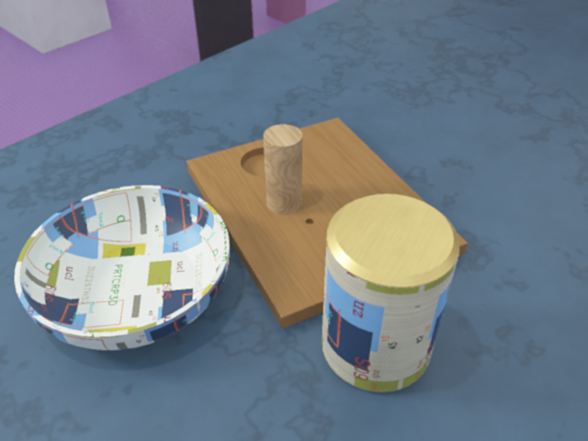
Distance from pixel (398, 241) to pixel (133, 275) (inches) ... 8.8
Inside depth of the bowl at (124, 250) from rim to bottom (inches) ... 1.4
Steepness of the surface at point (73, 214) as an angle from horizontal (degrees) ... 84
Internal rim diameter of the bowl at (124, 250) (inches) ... 5.6
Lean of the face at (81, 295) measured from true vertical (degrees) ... 90
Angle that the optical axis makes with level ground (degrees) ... 42
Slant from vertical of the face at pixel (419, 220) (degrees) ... 90
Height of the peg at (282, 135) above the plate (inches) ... 2.7
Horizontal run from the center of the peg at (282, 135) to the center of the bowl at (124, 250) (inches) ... 5.5
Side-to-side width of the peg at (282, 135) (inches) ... 1.2
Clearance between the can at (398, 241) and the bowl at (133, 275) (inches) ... 2.9
